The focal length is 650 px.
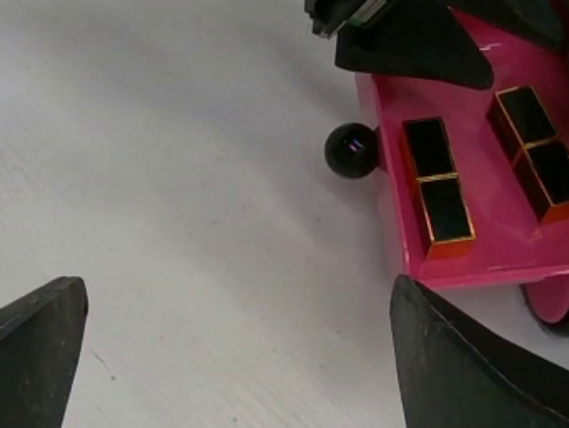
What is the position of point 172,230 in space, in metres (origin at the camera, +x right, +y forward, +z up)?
(-0.071, 0.408, -0.010)

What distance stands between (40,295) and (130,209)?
0.941ft

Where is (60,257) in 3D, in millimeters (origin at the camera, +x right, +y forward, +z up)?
(-137, 393, -26)

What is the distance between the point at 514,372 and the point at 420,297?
4.0 cm

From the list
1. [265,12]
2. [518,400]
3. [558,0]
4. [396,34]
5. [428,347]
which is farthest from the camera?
[265,12]

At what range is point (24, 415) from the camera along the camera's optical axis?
111 mm

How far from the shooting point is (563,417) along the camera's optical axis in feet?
0.245

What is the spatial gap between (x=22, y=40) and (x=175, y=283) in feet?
0.715

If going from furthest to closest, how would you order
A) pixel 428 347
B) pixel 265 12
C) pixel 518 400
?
pixel 265 12 → pixel 428 347 → pixel 518 400

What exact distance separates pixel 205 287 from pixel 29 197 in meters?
0.128

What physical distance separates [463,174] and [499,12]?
101 millimetres

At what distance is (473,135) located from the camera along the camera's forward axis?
1.223 ft

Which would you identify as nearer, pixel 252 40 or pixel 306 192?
pixel 306 192

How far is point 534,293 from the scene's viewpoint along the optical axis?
39.4 cm

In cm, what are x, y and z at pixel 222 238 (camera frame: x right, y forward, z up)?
(-3.9, 40.8, -1.6)

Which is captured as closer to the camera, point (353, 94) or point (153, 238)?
point (153, 238)

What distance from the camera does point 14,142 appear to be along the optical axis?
1.394 feet

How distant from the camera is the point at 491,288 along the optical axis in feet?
1.349

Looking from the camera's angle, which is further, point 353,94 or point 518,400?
point 353,94

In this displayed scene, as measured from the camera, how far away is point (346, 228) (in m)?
0.419

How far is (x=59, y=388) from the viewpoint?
131mm

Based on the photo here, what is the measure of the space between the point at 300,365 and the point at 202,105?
0.190 meters

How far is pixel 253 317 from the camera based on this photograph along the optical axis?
388 millimetres
